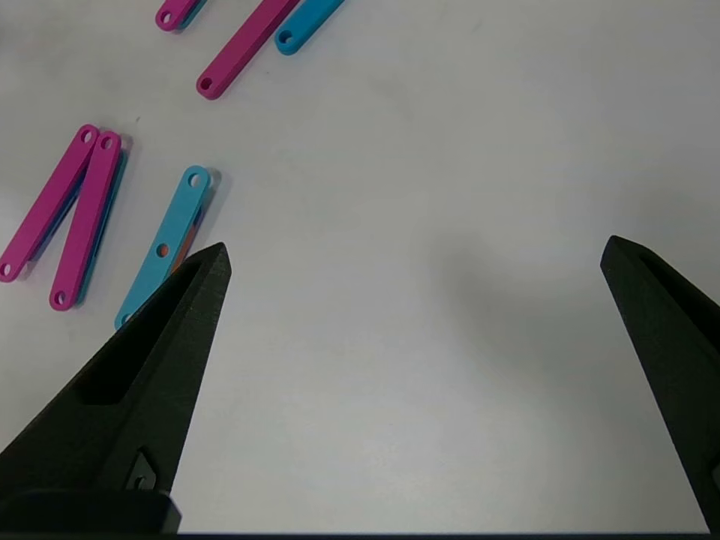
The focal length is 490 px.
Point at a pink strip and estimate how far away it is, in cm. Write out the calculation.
Location: (66, 175)
Endpoints: (2, 281), (96, 127)
Span in the image = √((96 - 2)² + (281 - 127)²) = 180 px
Actual span ≈ 12.9 cm
Distance from the camera = focal length × actual span / span in the image = 490 × 12.9 / 180 = 35.1 cm
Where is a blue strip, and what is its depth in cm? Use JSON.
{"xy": [183, 212], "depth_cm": 31.3}
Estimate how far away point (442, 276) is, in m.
0.274
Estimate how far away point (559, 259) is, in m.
0.259
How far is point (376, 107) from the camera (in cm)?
30.4
